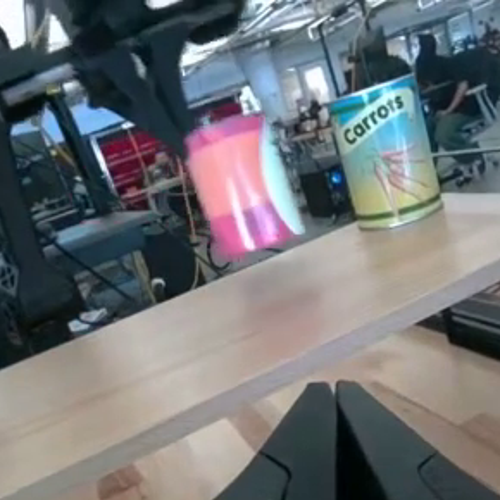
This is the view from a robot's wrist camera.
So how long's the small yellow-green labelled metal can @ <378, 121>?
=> 0.100 metres.
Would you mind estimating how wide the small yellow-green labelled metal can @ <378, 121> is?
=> 0.069 metres.
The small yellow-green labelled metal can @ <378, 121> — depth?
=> 0.405 metres.
